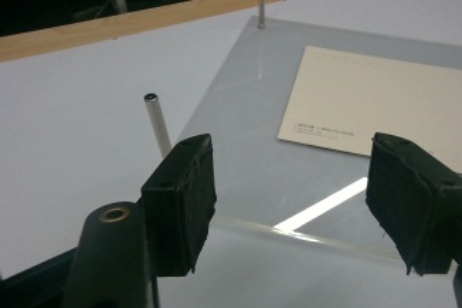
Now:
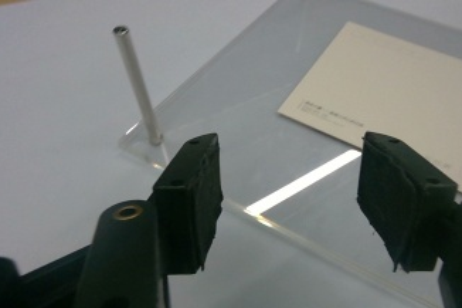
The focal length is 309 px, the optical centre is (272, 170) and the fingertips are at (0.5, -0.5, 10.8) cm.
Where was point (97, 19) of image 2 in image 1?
[104, 73]
